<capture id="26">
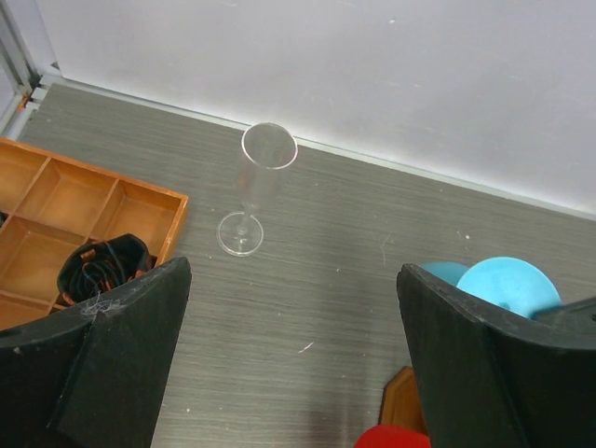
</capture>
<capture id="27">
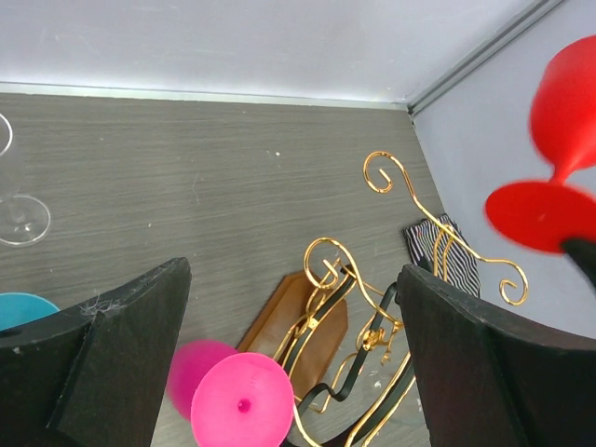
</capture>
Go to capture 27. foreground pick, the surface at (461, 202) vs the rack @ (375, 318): the rack @ (375, 318)
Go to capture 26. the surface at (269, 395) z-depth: 44.5 cm
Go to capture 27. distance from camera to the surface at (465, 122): 82.8 cm
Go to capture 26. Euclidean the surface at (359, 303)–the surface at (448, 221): 24.2 cm
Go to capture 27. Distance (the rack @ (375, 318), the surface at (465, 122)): 63.0 cm
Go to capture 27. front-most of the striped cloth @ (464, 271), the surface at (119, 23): the surface at (119, 23)
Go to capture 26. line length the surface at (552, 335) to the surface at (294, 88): 53.2 cm
